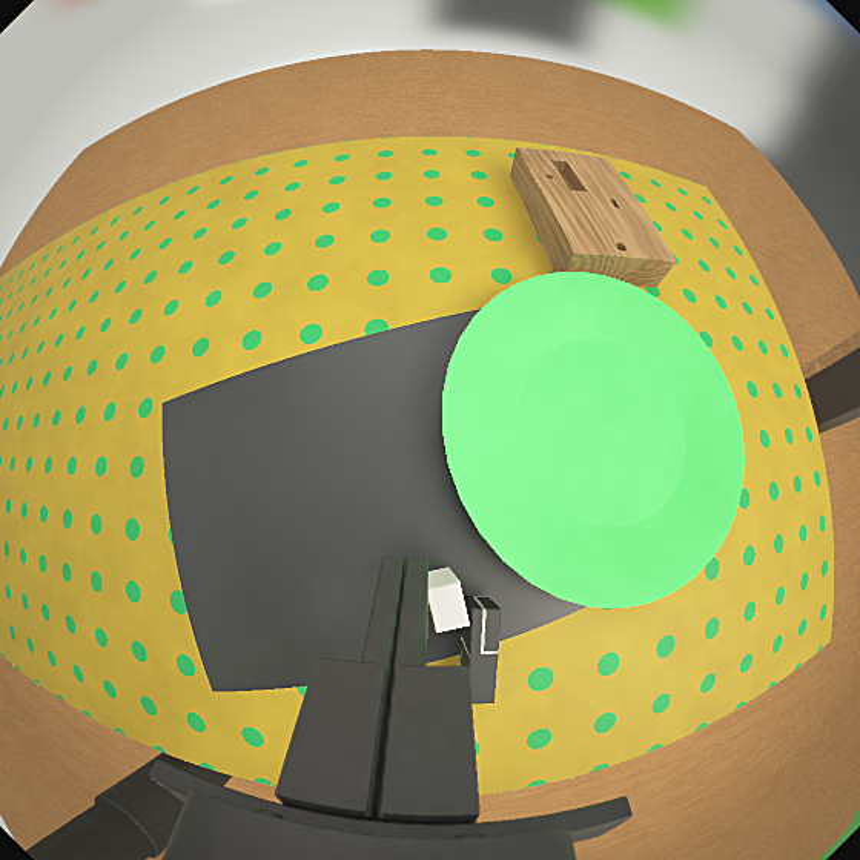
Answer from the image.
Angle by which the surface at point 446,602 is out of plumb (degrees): 90 degrees
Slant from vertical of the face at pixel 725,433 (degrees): 66 degrees
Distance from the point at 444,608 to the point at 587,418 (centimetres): 16.9 cm
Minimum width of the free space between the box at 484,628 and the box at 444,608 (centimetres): 0.5 cm
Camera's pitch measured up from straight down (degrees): 16 degrees
